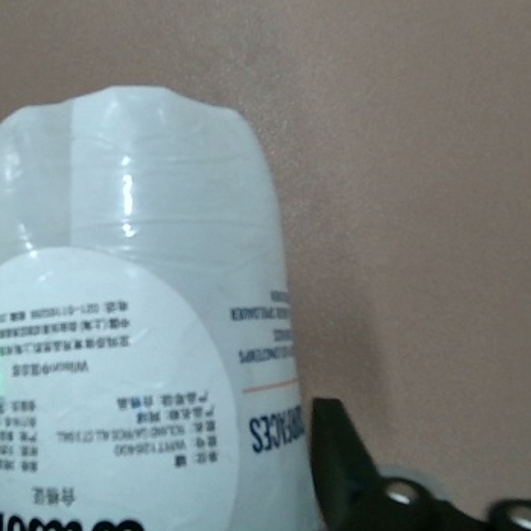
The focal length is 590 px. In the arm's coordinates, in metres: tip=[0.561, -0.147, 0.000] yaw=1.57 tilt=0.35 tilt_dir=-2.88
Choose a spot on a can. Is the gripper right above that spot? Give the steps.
Can: pixel (136, 344)
Where the gripper would land: (151, 436)
Error right in the image ~ 0.008 m (measured in the arm's xy plane; from this camera angle, the point appears left of the landing spot)
Error up in the image ~ 0.024 m
Image right, in the arm's axes = (cos(yaw), sin(yaw)) = (cos(1.57), sin(1.57)) = (0.001, 1.000)
Image up, in the arm's axes = (-sin(yaw), cos(yaw)) = (-1.000, 0.001)
Move = error right * image right + error up * image up = 0.008 * (0.001, 1.000) + 0.024 * (-1.000, 0.001) = (-0.024, 0.008) m
Goal = tip + move = (0.561, -0.147) + (-0.024, 0.008) = (0.537, -0.139) m
Distance to move = sqrt((-0.024)**2 + 0.008**2) = 0.025 m
Lined up (within 0.02 m)? 0.025 >= 0.02, so no
